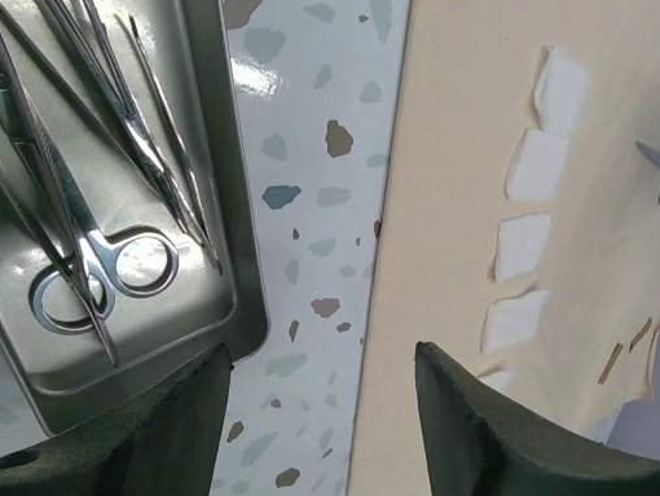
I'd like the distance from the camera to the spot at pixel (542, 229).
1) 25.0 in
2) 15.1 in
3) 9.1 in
2)
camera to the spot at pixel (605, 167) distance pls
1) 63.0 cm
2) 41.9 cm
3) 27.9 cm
2)
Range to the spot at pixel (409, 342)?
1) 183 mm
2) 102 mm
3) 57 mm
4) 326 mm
4)
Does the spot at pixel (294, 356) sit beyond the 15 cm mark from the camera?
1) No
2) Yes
2)
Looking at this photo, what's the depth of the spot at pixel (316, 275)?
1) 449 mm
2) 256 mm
2)
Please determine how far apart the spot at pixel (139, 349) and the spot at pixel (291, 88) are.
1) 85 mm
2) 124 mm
2)
